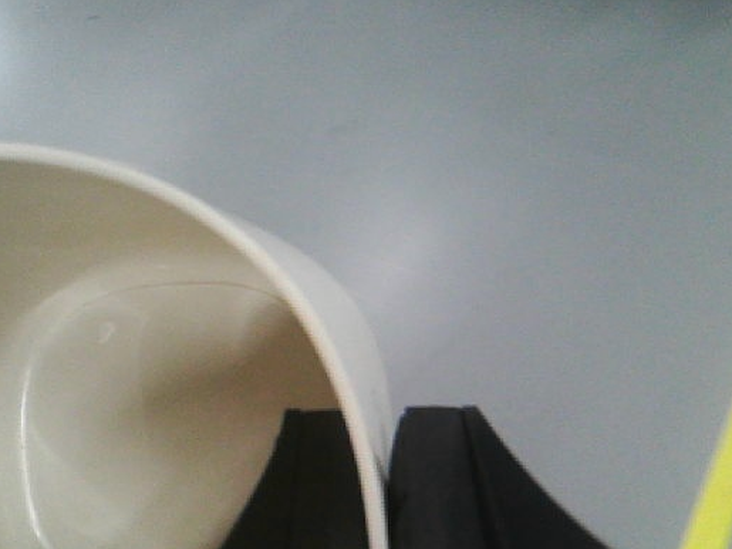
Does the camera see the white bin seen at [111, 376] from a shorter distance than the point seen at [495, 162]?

yes

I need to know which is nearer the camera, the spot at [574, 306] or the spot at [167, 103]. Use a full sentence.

Between the spot at [574, 306] and the spot at [167, 103], the lens is nearest to the spot at [574, 306].

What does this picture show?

A close view of a glossy cream-white round container on a plain grey surface, with dark gripper fingers at the bottom, one seen through or inside its rim, and a strip of yellow at the right edge.

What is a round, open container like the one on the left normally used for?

Holding things

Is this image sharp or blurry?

It is somewhat blurry and grainy, with soft edges.

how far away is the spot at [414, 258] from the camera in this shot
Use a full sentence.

Judging by eye, the spot at [414, 258] is 1.47 m from the camera.

